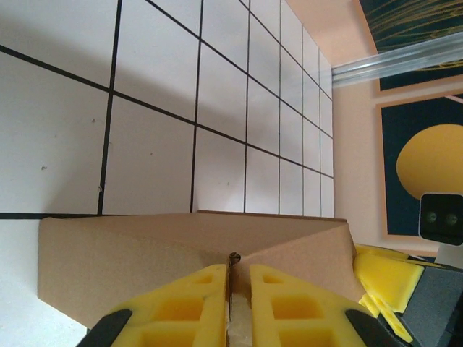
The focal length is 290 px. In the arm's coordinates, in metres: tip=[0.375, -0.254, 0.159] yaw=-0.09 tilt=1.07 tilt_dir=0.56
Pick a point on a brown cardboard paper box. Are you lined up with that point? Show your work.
Brown cardboard paper box: pixel (98, 262)
Where the gripper would land if lowered vertically: (143, 262)
Offset right in the picture ≈ 0.004 m
Offset up in the picture ≈ -0.005 m
Picture right, in the arm's axes = (cos(yaw), sin(yaw)) = (cos(-0.09), sin(-0.09)) = (0.996, -0.090)
Picture up, in the arm's axes = (-sin(yaw), cos(yaw)) = (0.090, 0.996)
Move = offset right × picture right + offset up × picture up = 0.004 × (0.996, -0.090) + (-0.005) × (0.090, 0.996) = (0.004, -0.005) m
Goal = tip + move = (0.375, -0.254) + (0.004, -0.005) = (0.379, -0.259) m
Distance to move = √(0.004² + (-0.005)²) = 0.006 m
Lined up (within 0.02 m)? 0.006 < 0.02, so yes
